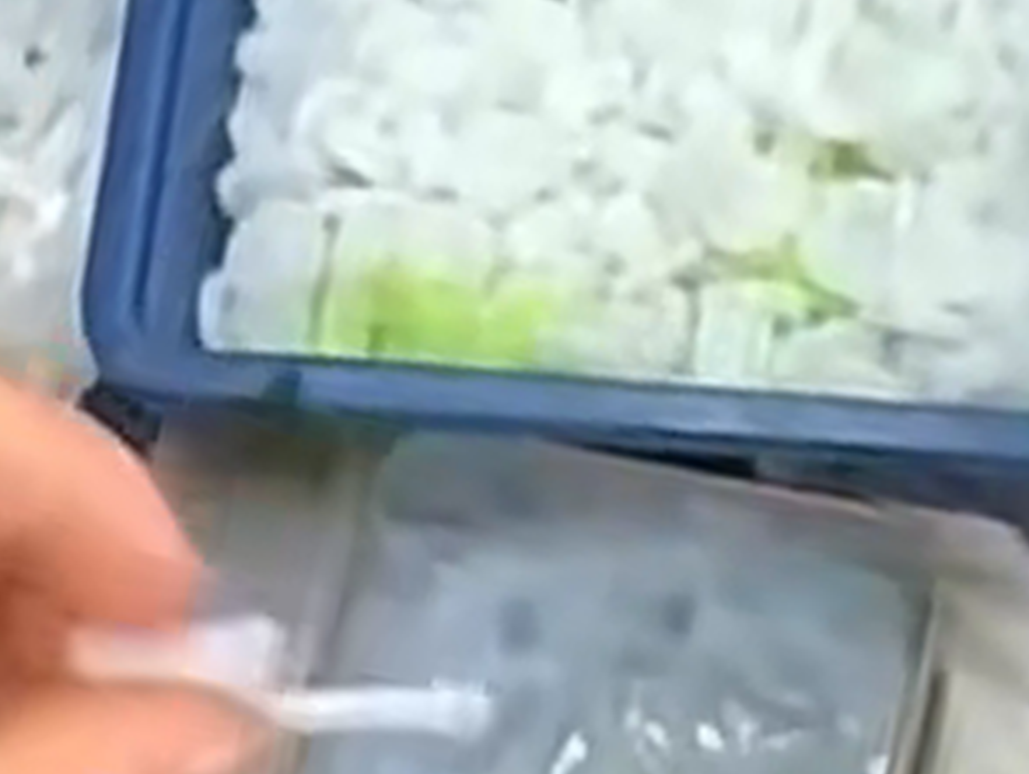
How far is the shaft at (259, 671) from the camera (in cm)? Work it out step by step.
Opposite edges: (83, 633), (470, 740)
Actual size ≈ 3.9 cm
Apparent size = √((470 - 83)² + (740 - 633)²) = 402 px
Focal length ≈ 2760 px
Depth = focal length × actual size / apparent size = 2760 × 3.9 / 402 = 26.8 cm
